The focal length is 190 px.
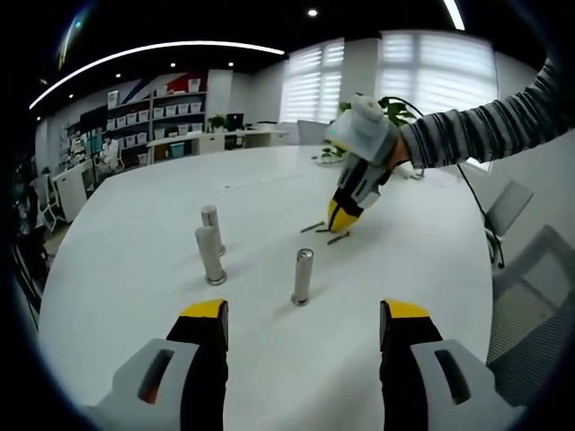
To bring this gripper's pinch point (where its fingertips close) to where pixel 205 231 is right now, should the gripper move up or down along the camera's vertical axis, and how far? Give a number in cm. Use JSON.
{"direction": "up", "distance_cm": 4.8}

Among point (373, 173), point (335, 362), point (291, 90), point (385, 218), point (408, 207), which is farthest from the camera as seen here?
point (291, 90)

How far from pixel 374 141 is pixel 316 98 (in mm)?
3649

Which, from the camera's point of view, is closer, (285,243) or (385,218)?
(285,243)

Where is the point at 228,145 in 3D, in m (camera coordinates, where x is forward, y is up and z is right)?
(3.672, 1.610, -1.532)

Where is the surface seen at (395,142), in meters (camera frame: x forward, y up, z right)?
(0.209, 0.100, 0.123)

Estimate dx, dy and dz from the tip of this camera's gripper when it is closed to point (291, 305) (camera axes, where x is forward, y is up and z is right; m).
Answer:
(0.063, -0.028, -0.012)

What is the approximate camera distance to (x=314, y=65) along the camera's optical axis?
2867 millimetres

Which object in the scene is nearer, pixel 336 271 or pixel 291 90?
pixel 336 271

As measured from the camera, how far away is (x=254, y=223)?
12.36 inches

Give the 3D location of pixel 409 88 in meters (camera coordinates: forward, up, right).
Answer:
(1.739, 1.720, 1.430)

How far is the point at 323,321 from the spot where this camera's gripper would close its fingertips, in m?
0.066

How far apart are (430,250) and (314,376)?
11.19 inches

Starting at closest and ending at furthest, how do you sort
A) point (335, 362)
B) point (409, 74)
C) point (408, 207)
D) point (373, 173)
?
point (335, 362) < point (373, 173) < point (408, 207) < point (409, 74)

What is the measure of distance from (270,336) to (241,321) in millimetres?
32

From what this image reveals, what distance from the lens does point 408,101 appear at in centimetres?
182.7

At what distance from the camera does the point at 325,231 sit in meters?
0.310

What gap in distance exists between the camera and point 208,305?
91mm

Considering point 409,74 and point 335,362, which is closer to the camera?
point 335,362

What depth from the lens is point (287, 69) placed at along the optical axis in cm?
347.6

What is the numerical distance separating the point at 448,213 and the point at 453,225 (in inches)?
3.98

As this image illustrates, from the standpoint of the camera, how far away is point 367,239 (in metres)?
0.298

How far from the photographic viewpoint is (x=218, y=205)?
364mm

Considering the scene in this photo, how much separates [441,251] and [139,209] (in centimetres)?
63.0

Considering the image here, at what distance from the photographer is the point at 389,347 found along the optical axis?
65 mm

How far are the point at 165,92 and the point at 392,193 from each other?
17.898 feet

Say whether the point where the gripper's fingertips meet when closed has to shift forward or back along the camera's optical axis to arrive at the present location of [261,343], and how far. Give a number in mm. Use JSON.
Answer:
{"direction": "forward", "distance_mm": 22}
